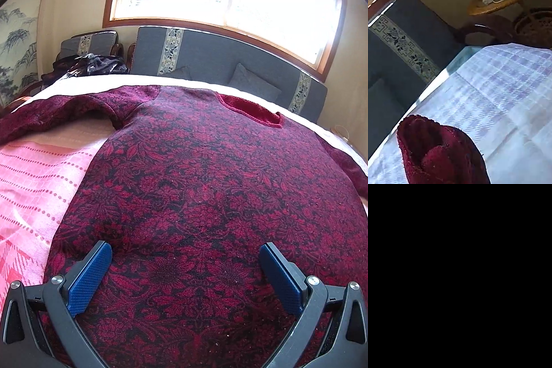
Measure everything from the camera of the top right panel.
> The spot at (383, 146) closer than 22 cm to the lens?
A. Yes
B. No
B
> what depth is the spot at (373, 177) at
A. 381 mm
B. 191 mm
A
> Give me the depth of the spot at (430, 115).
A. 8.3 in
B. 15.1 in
B
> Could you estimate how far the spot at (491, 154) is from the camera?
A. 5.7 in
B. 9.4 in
B
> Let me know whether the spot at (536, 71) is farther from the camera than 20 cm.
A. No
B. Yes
B
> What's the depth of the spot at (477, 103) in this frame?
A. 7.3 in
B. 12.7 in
B
